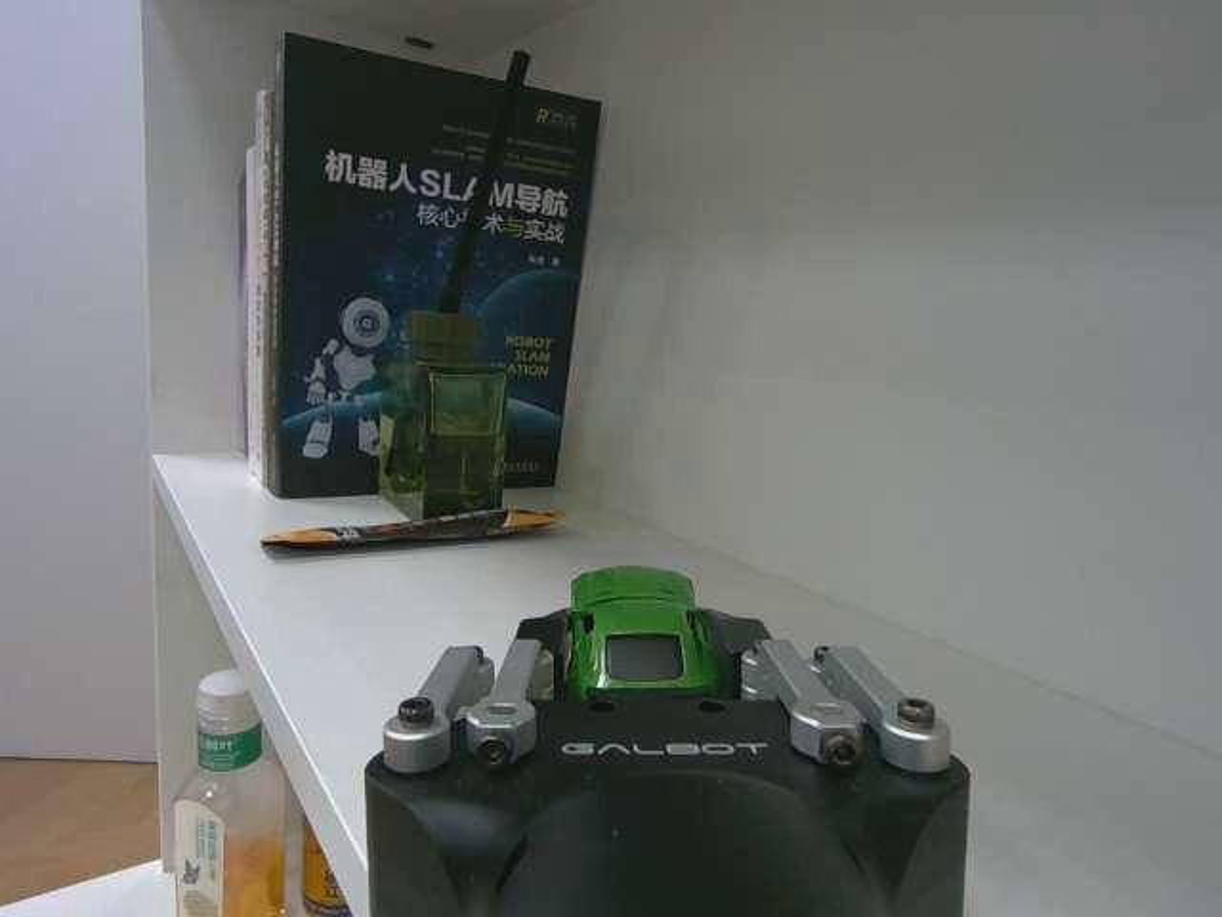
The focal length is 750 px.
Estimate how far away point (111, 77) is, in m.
1.558
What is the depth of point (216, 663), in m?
0.595
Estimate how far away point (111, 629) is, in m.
1.657
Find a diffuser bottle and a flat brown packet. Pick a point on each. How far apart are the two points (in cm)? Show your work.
Diffuser bottle: at (442, 426), depth ≈ 39.7 cm
Flat brown packet: at (411, 530), depth ≈ 37.3 cm
Offset across the image ≈ 5.4 cm
Depth offset = 39.7 - 37.3 = 2.4 cm
Straight-line distance = sqrt(offset across the image^2 + depth offset^2) = sqrt(5.4^2 + 2.4^2) = 5.9 cm
